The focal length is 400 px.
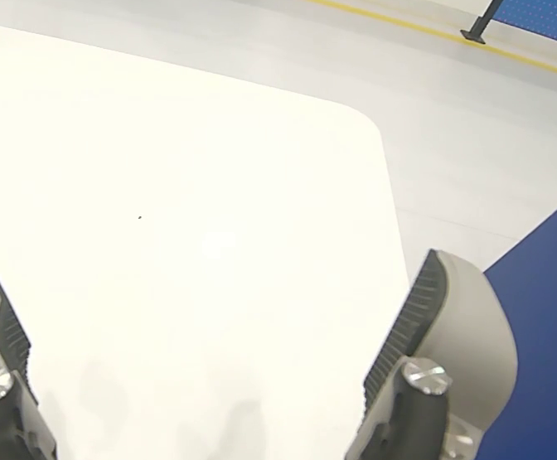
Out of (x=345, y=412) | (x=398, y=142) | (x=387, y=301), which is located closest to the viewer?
(x=345, y=412)

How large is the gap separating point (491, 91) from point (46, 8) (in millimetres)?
2419

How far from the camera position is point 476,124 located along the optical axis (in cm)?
218.4

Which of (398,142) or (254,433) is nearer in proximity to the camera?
(254,433)

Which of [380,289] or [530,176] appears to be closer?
[380,289]

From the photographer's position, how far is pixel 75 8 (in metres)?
1.99

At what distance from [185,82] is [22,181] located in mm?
231

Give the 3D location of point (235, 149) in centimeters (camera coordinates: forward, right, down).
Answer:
(40.9, -3.7, -8.0)

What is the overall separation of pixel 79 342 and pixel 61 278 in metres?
0.05

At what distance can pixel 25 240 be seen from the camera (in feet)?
0.88

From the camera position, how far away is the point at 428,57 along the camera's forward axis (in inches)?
100.32

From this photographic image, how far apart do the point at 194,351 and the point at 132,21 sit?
225.0 centimetres

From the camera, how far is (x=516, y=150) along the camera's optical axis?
212.5 centimetres

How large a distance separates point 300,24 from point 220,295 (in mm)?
2498

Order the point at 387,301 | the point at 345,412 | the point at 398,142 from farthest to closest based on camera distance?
the point at 398,142 → the point at 387,301 → the point at 345,412

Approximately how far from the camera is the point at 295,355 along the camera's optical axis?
0.28m

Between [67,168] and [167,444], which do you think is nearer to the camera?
[167,444]

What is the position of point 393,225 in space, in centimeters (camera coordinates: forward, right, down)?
(39.3, 10.6, -0.2)

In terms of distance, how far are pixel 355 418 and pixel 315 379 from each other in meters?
0.03

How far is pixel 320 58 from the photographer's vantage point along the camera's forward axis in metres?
2.25

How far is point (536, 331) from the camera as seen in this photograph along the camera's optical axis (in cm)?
34.6

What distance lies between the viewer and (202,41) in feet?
6.80

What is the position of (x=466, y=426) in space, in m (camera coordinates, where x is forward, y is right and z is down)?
(0.089, 0.039, 0.041)
